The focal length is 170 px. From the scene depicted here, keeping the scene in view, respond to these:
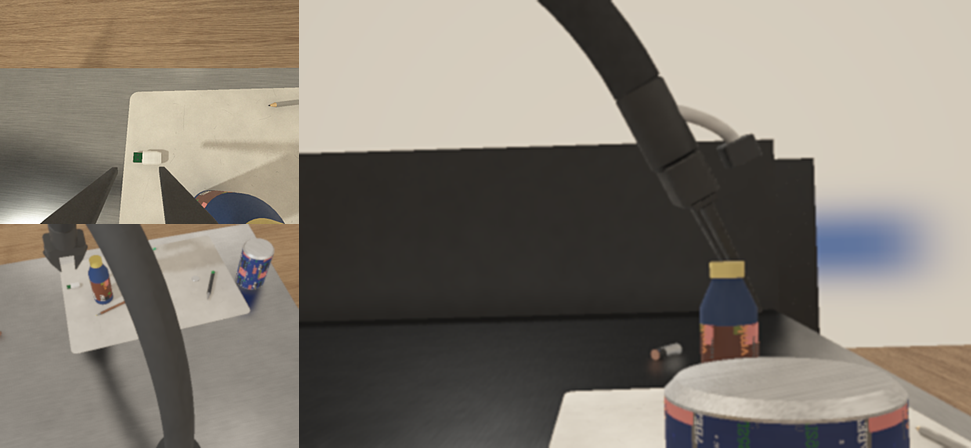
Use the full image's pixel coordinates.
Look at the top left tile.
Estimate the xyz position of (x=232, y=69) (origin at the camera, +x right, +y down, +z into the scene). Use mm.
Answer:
(122, -63, 255)

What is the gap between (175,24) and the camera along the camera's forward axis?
124.3 centimetres

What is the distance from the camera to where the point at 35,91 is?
28.0 cm

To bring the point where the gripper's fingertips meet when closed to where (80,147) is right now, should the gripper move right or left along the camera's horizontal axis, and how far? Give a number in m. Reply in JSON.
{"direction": "left", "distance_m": 0.084}

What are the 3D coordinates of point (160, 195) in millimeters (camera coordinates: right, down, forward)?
(13, 97, 200)

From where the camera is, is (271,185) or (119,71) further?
(119,71)

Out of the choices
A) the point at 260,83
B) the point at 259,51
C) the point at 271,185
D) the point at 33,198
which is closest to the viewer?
the point at 271,185

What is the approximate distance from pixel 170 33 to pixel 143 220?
123.9 centimetres

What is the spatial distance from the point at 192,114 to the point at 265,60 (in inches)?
42.54

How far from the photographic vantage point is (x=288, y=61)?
1.03 metres

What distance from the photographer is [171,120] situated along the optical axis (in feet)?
0.77

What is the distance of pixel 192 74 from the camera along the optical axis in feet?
0.85

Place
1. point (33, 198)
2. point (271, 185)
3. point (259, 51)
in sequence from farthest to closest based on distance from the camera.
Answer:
point (259, 51) > point (33, 198) > point (271, 185)

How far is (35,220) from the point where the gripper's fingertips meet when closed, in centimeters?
16.7

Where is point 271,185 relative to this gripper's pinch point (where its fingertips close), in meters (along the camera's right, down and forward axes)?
(0.144, 0.036, 0.057)

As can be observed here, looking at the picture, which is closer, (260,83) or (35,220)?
(35,220)

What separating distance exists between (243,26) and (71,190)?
4.535ft

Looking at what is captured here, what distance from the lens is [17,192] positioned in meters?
0.22

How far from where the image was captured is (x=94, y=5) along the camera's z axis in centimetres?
143.4

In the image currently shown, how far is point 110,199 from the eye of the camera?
0.20m

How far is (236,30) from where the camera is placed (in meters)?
1.16

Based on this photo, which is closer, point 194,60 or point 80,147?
point 80,147

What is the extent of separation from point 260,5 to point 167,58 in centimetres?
78.2

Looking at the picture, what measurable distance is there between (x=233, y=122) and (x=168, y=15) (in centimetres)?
129.3

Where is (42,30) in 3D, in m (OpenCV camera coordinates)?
(-0.857, -0.652, 1.382)

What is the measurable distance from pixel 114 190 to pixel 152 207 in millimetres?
50

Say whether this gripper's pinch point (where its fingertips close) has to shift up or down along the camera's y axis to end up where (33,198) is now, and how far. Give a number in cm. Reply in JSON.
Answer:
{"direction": "down", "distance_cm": 6.3}
